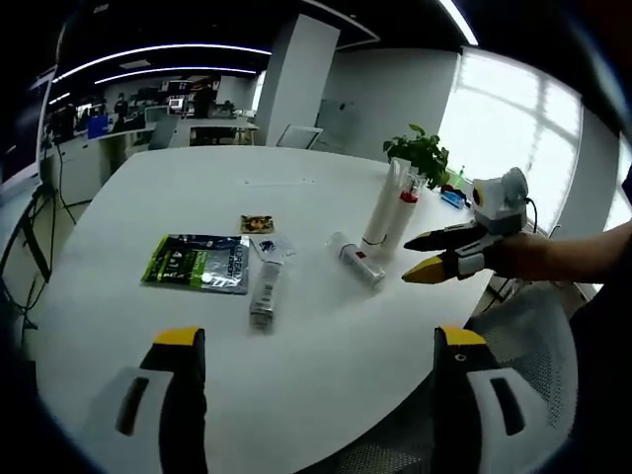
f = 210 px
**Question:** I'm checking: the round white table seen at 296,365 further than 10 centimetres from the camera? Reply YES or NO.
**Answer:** YES

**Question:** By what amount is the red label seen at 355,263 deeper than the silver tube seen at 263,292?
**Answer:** by 10.1 centimetres

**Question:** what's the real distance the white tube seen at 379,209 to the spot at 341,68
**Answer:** Close to 398.1 centimetres.

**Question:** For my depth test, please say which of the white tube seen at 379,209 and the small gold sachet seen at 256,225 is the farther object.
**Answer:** Farther: the small gold sachet

